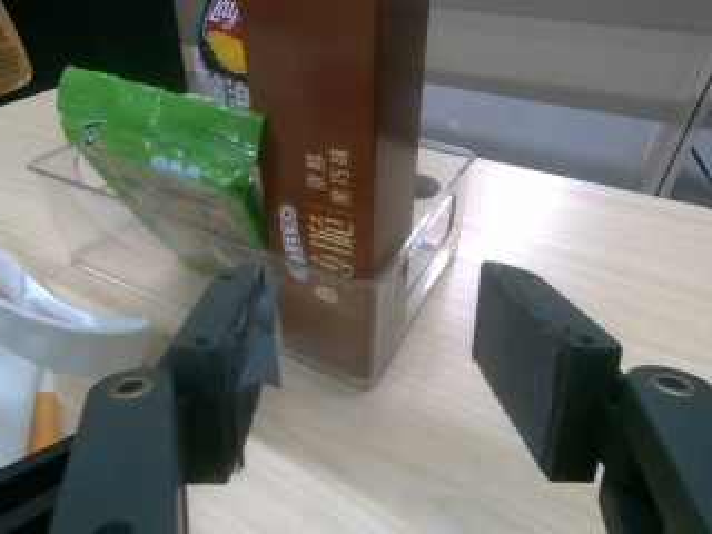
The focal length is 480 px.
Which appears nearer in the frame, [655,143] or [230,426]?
[230,426]

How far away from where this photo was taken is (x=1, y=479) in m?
0.058

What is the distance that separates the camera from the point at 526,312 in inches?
3.29

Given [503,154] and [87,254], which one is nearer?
[87,254]

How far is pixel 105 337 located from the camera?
0.197 m

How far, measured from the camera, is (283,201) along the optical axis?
0.211 metres

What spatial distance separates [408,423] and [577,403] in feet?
0.606

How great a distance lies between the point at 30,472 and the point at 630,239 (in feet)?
1.355

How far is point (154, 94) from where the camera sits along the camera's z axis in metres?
0.219

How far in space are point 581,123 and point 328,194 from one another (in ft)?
7.519

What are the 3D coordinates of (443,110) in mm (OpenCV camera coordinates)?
(384, -691, 2157)

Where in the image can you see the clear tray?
(414, 239)

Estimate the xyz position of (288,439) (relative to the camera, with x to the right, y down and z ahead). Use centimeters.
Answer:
(-3.4, 8.6, 23.9)

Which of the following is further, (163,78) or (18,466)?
(163,78)

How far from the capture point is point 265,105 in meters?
0.186

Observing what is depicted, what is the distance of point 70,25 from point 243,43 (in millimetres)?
1489

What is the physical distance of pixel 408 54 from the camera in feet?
0.595

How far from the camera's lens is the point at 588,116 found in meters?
2.228
